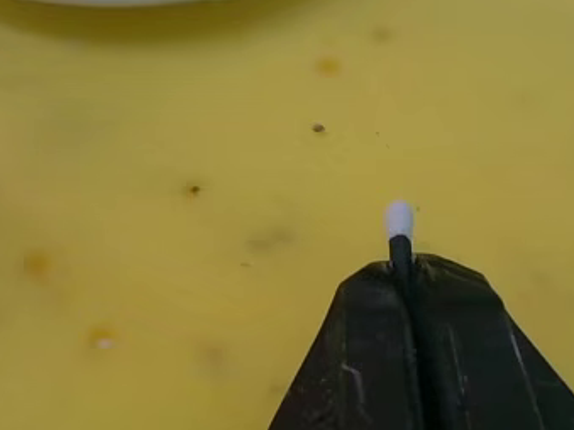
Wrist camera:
Query: Find the depth of the white-tipped match near 400,226. Give it in mm. Tell me briefly.
Result: The depth of the white-tipped match near 400,226 is 120 mm.
Query: At what distance from the camera does point 166,303 appear? Give it in mm. Tell me briefly.
Result: Point 166,303 is at a depth of 114 mm.
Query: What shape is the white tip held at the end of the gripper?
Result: Rounded, like a small oval
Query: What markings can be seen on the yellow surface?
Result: Scattered dark specks and orange-brown spots
Query: Farther one, point 300,415 or point 204,224? Use a full sentence.
Result: Comparing point 300,415 with point 204,224, the object at greater depth is point 204,224.
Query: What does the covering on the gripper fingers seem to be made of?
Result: Shiny black tape or plastic
